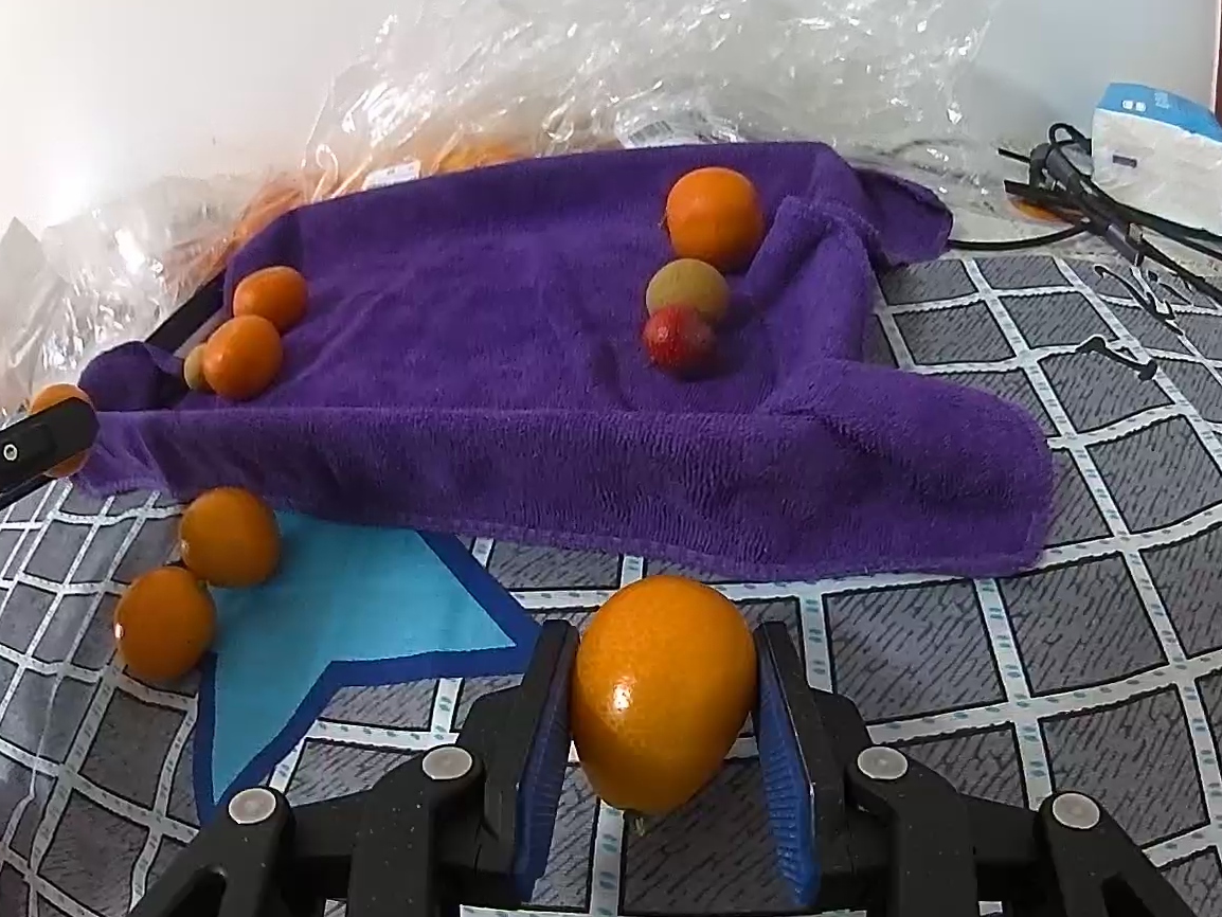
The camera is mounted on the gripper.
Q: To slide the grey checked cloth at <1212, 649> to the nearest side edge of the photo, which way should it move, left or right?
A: right
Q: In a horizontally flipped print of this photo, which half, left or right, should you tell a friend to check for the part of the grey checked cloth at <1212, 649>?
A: left
